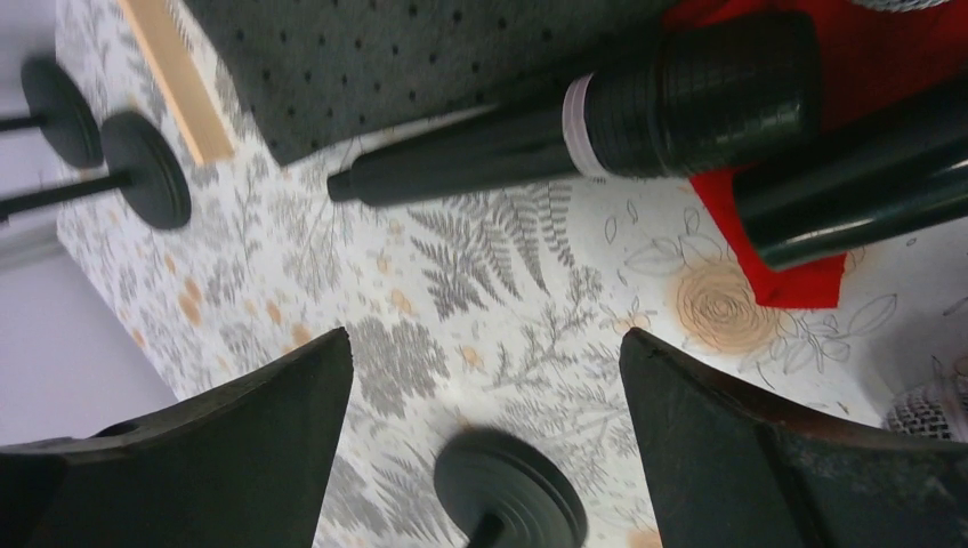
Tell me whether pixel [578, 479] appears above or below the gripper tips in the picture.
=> below
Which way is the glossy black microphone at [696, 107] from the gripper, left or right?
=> right
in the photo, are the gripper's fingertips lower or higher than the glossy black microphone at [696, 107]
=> lower
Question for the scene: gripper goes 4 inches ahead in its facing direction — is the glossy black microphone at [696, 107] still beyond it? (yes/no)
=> no
